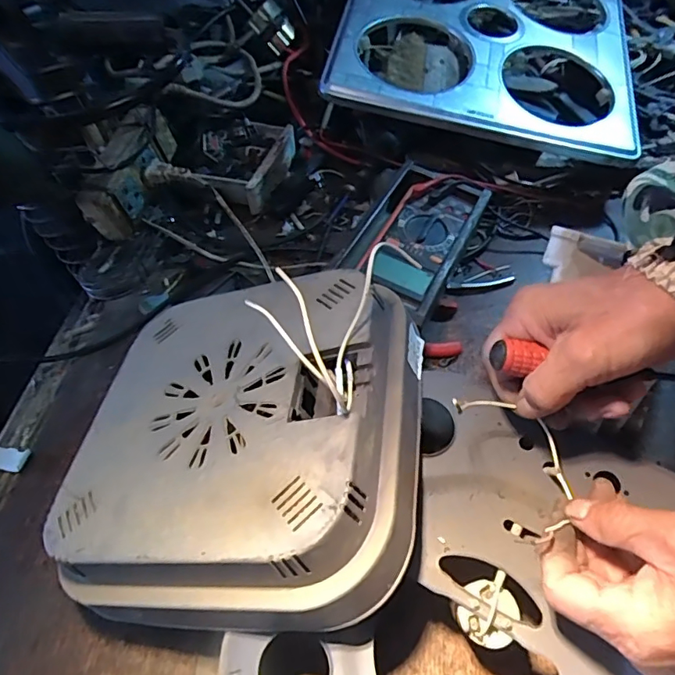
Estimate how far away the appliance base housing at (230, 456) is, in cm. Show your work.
Edges: (44, 524), (416, 521)
Actual size ≈ 27.3 cm
Apparent size = √((416 - 44)² + (524 - 521)²) = 372 px
Focal length ≈ 510 px
Distance = focal length · actual size / apparent size = 510 · 27.3 / 372 = 37.4 cm
